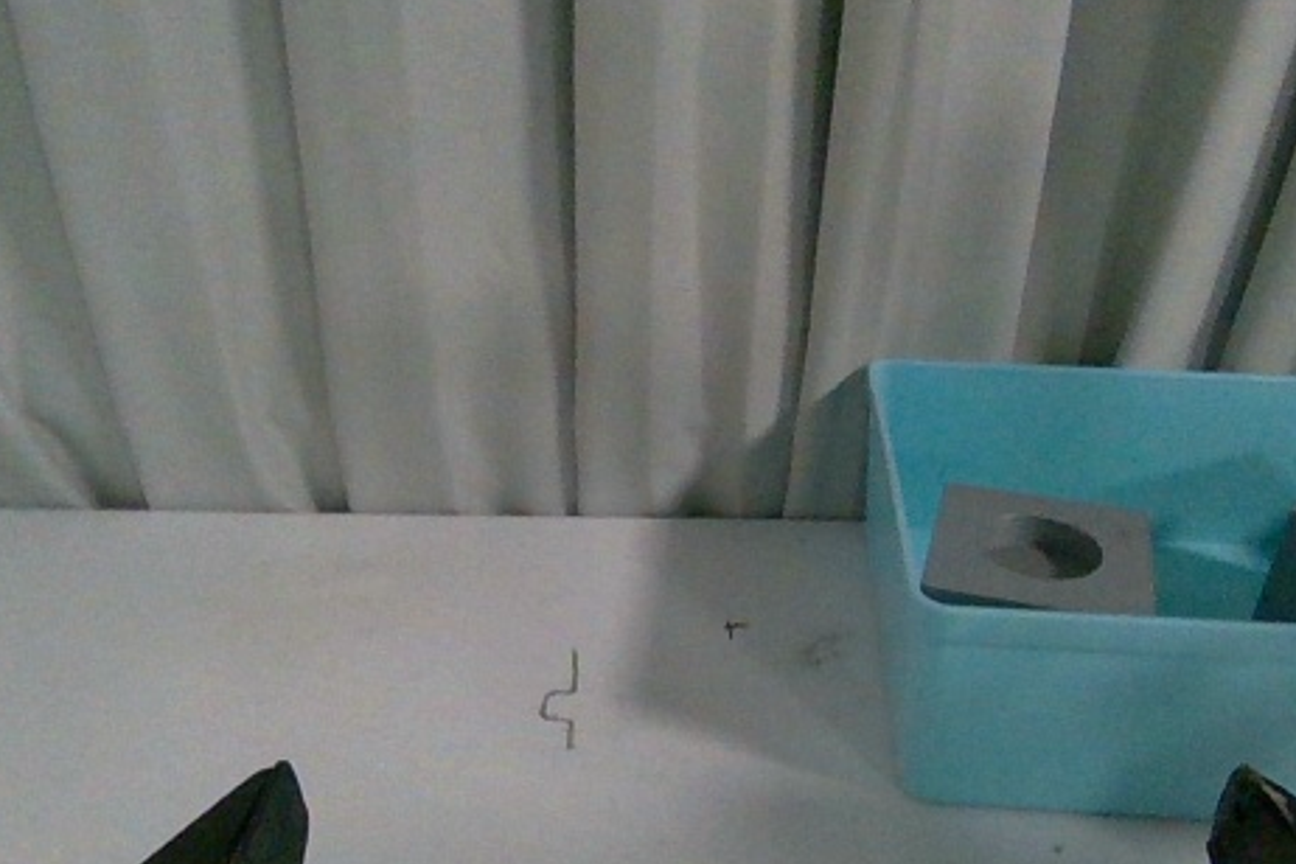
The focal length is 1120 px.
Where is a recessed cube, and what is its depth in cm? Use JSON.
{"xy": [1011, 548], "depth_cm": 48.6}
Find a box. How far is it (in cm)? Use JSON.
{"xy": [1067, 711], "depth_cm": 42.2}
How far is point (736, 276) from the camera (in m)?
0.57
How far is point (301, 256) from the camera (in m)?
0.58
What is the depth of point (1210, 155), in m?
0.53
